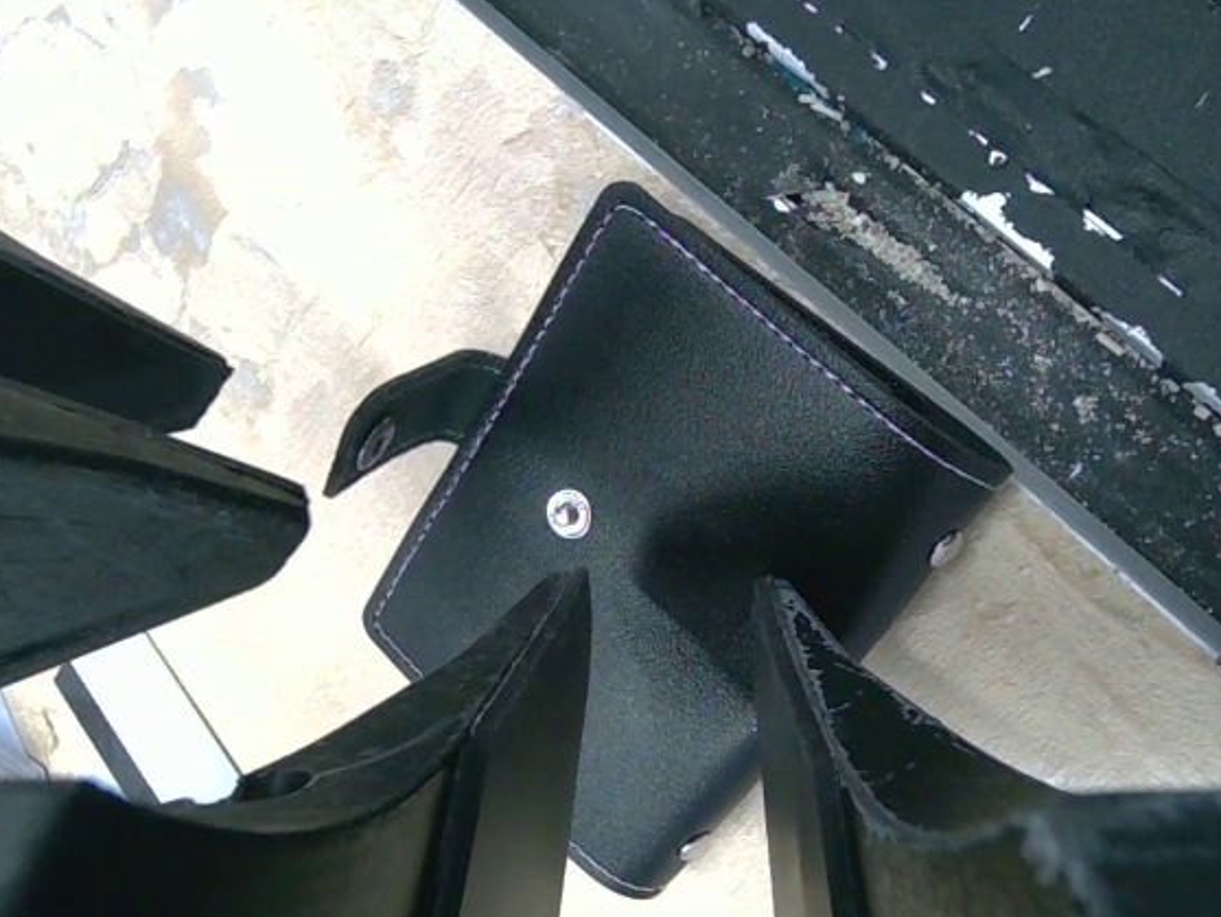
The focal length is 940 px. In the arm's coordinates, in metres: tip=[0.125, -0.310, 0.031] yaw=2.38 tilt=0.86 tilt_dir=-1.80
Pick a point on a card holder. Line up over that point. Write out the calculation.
Card holder: pixel (694, 438)
Going straight down, the gripper lands at: (696, 587)
Offset right in the image ≈ 0.001 m
Offset up in the image ≈ 0.025 m
Image right, in the arm's axes = (cos(yaw), sin(yaw)) = (cos(2.38), sin(2.38)) = (-0.724, 0.690)
Image up, in the arm's axes = (-sin(yaw), cos(yaw)) = (-0.690, -0.724)
Move = offset right × image right + offset up × image up = 0.001 × (-0.724, 0.690) + 0.025 × (-0.690, -0.724) = (-0.018, -0.017) m
New position = tip + move = (0.125, -0.310) + (-0.018, -0.017) = (0.107, -0.327) m
Length of the move = √((-0.018)² + (-0.017)²) = 0.025 m
Lined up already (within 0.02 m)? 0.025 ≥ 0.02, so no
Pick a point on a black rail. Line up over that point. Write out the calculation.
Black rail: pixel (1200, 241)
Going straight down, the gripper lands at: (696, 587)
Offset right in the image ≈ 0.071 m
Offset up in the image ≈ 0.055 m
Image right, in the arm's axes = (cos(yaw), sin(yaw)) = (cos(2.38), sin(2.38)) = (-0.724, 0.690)
Image up, in the arm's axes = (-sin(yaw), cos(yaw)) = (-0.690, -0.724)
Move = offset right × image right + offset up × image up = 0.071 × (-0.724, 0.690) + 0.055 × (-0.690, -0.724) = (-0.089, 0.009) m
New position = tip + move = (0.125, -0.310) + (-0.089, 0.009) = (0.036, -0.301) m
Length of the move = √((-0.089)² + 0.009²) = 0.089 m
Lined up already (within 0.02 m)? 0.089 ≥ 0.02, so no
